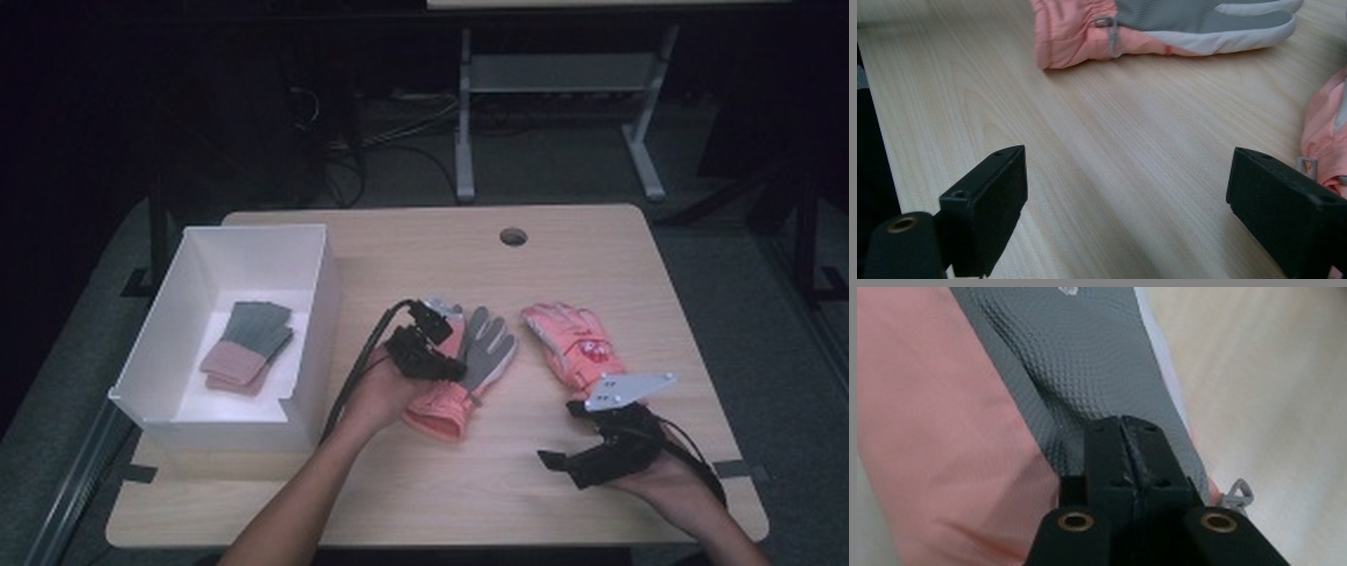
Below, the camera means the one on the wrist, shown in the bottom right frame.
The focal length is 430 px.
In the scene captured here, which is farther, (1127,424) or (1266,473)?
(1266,473)

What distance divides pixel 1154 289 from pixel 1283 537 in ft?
0.350

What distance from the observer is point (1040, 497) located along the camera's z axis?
0.103 metres

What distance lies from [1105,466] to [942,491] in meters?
0.039

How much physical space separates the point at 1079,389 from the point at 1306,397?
0.347ft

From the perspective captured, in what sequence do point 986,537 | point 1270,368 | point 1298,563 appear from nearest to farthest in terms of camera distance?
point 986,537, point 1298,563, point 1270,368

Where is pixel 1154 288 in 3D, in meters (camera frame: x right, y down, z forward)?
(0.021, -0.057, 0.176)

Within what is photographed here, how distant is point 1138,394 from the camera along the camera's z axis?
0.134 metres

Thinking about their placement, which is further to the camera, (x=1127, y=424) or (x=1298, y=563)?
(x=1298, y=563)

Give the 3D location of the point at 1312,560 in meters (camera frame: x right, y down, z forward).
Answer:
(0.075, 0.048, 0.157)

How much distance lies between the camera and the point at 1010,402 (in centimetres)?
11.1

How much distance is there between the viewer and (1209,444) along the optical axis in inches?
6.33

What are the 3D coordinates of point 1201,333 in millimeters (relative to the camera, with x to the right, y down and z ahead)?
(40, -38, 175)

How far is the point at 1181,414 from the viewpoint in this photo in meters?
0.147

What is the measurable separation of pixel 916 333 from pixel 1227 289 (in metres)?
0.131

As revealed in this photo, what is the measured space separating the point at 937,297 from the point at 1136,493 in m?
0.081

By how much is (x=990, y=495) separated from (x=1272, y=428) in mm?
117

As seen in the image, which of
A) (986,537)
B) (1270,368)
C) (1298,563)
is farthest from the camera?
(1270,368)

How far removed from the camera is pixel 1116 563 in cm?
8.1

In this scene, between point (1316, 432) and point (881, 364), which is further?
point (1316, 432)

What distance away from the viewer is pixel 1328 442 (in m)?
0.174

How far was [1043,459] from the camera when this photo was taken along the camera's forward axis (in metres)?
0.107

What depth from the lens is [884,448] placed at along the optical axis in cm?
10.0
